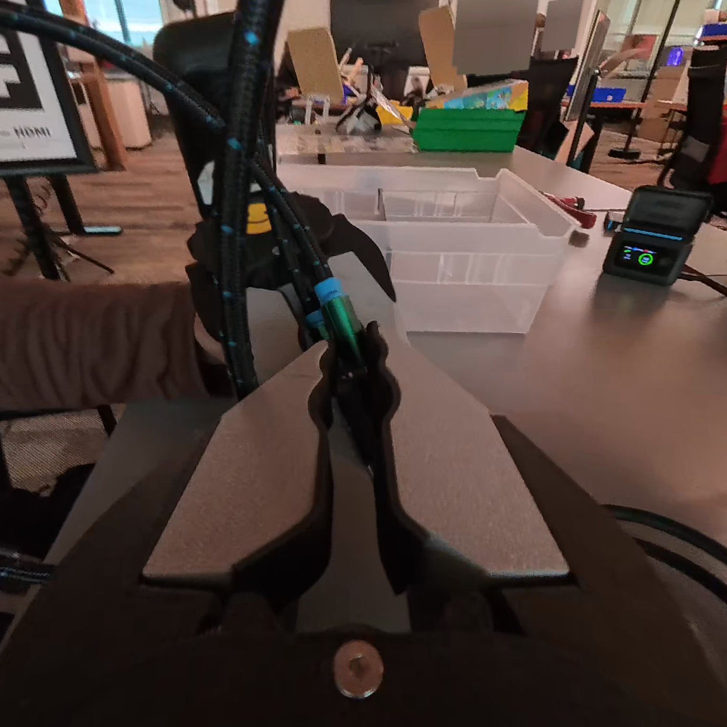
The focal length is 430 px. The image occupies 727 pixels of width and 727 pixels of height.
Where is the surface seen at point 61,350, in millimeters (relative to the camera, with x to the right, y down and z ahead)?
(-208, -9, 290)

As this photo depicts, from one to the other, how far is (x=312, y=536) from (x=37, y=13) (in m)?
0.127

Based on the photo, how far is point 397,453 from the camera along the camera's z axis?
0.285 feet

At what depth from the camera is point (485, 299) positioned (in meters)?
0.374

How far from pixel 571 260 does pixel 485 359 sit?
28.8 cm

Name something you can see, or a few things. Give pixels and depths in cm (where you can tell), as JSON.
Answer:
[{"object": "dark green HDMI plug", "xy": [338, 323], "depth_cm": 14.0}, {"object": "brown table", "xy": [644, 391], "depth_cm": 33.3}, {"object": "clear plastic bin", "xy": [451, 242]}, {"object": "lit screen", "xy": [644, 253], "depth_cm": 48.6}]

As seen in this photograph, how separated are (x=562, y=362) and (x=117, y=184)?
4.746m

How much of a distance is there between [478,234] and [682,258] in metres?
0.290

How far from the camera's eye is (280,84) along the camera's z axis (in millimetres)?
2479

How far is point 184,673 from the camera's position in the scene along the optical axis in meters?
0.048

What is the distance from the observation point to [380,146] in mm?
1257

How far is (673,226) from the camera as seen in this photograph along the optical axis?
1.642ft

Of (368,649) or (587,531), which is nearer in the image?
(368,649)

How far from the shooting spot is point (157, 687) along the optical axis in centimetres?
4.6

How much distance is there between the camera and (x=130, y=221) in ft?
10.226

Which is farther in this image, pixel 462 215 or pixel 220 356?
pixel 462 215

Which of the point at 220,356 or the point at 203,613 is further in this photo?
the point at 220,356

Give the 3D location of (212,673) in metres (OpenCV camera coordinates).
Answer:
(-0.017, 0.036, 0.048)
